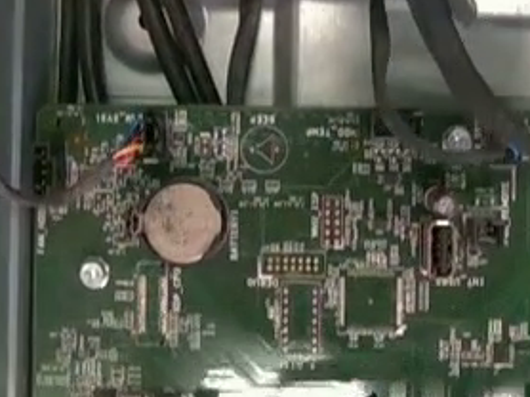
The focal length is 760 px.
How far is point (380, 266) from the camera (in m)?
0.199
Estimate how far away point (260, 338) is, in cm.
19.8
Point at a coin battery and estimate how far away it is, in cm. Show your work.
Position in the image: (183, 222)
Opposite edges: (143, 223), (225, 223)
Apparent size = 225 - 143 = 82 px
Actual size ≈ 2.1 cm
Depth = focal length * actual size / apparent size = 760 * 2.1 / 82 = 19.5 cm
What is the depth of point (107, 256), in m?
0.198
